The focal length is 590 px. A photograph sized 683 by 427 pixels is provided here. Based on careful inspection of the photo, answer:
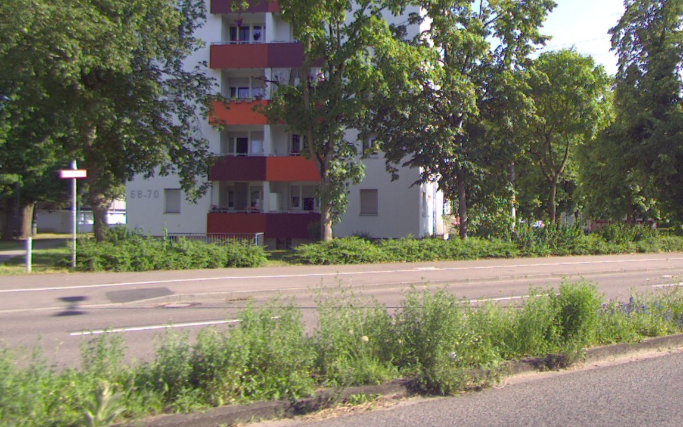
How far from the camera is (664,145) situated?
81.5 feet

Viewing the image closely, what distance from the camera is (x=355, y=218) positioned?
28553 mm

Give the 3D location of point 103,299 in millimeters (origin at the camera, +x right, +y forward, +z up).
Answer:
(-4290, 11426, -1511)

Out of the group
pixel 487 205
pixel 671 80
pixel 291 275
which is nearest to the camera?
pixel 291 275

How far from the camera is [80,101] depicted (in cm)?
1828

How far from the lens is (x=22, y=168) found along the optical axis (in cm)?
4947

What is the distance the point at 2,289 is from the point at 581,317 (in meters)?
11.2

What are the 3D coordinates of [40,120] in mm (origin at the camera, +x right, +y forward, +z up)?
(-23216, 49167, 7000)

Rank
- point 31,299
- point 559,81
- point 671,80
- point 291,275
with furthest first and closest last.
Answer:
1. point 671,80
2. point 559,81
3. point 291,275
4. point 31,299

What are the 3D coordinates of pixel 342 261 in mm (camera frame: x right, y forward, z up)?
(75, 18211, -1406)

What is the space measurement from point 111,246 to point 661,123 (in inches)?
880

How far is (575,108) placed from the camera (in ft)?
67.6

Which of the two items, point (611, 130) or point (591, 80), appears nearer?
point (591, 80)

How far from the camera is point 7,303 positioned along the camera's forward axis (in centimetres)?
1100

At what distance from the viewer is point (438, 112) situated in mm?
22356

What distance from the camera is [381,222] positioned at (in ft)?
92.8

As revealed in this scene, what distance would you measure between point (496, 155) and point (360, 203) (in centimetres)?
790

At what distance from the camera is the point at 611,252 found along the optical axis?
2235 centimetres

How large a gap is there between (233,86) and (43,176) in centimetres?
2172

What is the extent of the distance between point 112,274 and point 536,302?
11277mm

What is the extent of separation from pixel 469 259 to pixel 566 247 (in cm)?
607

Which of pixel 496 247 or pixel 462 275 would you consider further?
pixel 496 247
